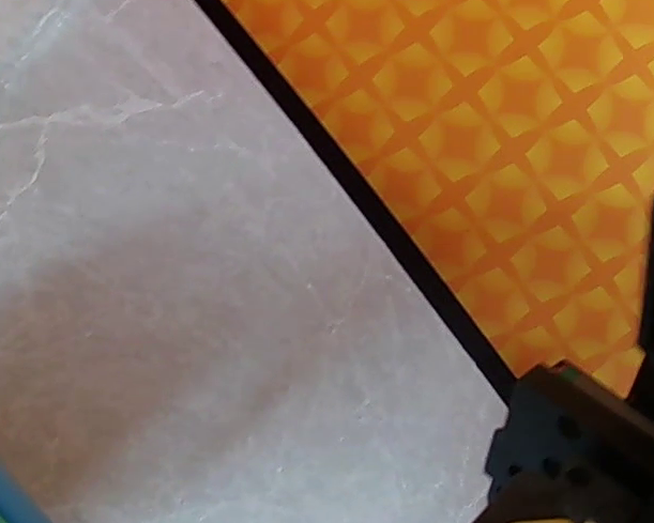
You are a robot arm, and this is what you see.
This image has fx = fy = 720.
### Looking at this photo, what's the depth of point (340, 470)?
Approximately 42.1 cm.

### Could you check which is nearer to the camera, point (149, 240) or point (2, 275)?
Point (2, 275), it seems.

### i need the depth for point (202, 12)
Roughly 67.0 cm from the viewpoint.

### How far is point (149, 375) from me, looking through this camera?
Close to 35.1 cm.

